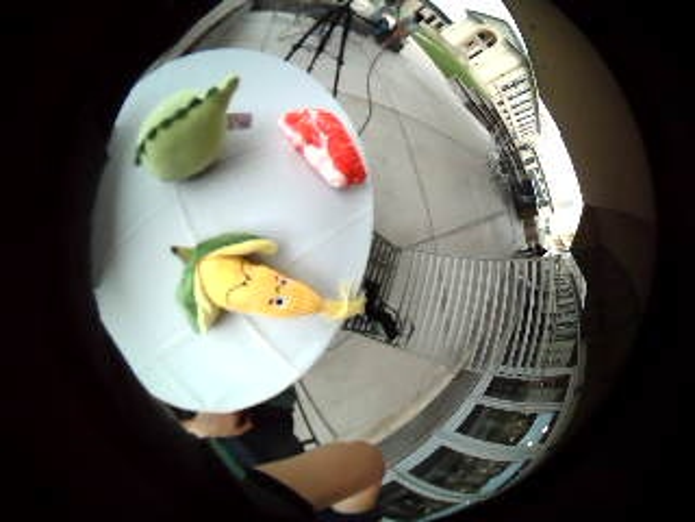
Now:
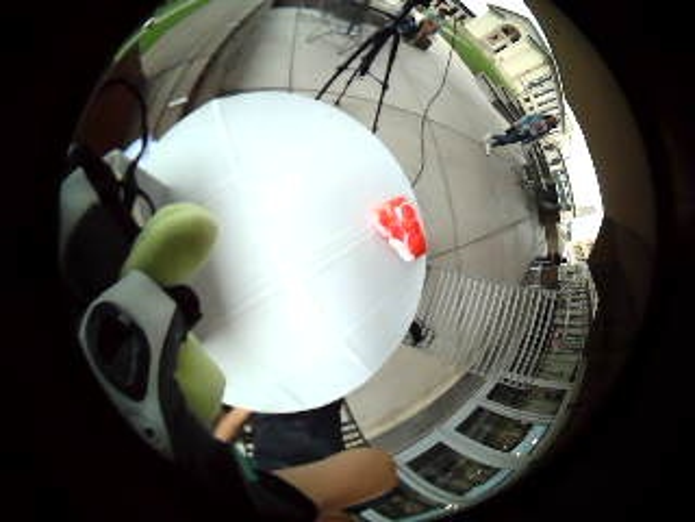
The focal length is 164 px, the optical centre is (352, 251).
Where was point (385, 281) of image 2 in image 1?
[308, 209]
